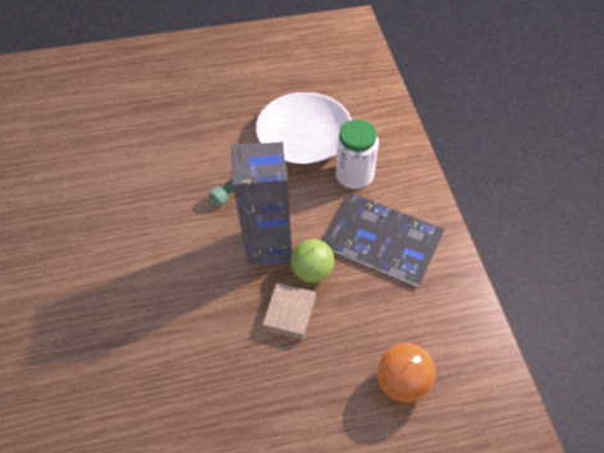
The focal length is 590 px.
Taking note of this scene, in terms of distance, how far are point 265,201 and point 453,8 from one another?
1898 millimetres

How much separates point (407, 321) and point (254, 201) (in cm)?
29.9

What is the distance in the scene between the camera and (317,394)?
835 mm

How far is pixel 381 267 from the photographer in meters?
0.935

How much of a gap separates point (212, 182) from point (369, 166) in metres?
0.279

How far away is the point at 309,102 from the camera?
1.133 meters

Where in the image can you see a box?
[263,201]

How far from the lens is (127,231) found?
99.9 centimetres

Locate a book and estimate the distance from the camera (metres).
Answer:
(383,239), 0.965 metres

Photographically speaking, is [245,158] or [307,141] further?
[307,141]

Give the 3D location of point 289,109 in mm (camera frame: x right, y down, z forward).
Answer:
(-23, -222, 1131)

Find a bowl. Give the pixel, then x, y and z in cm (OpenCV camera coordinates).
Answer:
[303, 126], at (0.3, -18.9, 112.0)

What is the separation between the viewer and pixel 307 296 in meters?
0.898

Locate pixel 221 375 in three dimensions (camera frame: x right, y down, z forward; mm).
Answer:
(-115, 215, 855)

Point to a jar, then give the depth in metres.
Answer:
[357,153], 0.960 metres

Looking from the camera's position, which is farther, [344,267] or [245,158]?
[344,267]

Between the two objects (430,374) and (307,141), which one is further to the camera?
(307,141)

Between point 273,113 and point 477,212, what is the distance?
3.064 feet

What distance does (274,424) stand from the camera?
2.669ft

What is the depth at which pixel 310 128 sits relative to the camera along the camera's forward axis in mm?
1117

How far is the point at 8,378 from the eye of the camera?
33.92 inches
